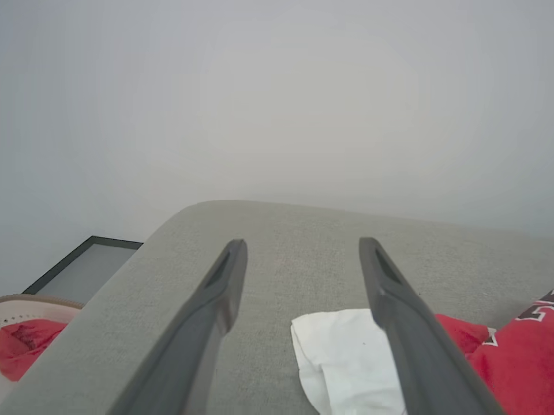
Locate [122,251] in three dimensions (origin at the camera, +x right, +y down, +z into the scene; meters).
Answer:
(-0.516, 0.147, 1.005)

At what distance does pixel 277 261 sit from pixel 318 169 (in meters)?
0.382

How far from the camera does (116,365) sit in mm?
269

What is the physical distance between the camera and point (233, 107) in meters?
0.661

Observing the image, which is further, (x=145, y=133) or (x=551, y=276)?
(x=145, y=133)

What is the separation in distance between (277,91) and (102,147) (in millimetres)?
511

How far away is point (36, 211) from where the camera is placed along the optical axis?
2.591 feet

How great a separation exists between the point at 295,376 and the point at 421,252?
232 mm

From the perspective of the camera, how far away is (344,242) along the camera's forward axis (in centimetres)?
39.7

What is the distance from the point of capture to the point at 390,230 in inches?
16.44

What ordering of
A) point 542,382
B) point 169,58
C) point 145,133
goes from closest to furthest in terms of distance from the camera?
point 542,382 → point 169,58 → point 145,133

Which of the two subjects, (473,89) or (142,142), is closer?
(473,89)

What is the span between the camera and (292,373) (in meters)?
0.251

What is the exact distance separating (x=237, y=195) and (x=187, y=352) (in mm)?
741

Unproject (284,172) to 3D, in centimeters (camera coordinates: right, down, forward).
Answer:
(1.9, -9.1, 72.4)

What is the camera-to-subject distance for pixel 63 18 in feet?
2.040

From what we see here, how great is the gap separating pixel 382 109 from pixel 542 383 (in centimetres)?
53.1

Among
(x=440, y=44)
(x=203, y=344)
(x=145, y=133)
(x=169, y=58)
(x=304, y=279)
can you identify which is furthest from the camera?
(x=145, y=133)

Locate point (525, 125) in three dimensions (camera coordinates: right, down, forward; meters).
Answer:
(0.521, -0.173, 0.533)

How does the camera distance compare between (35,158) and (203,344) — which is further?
(35,158)

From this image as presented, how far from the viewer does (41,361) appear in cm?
28.2

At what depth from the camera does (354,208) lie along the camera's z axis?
0.740m

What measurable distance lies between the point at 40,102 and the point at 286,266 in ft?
2.625
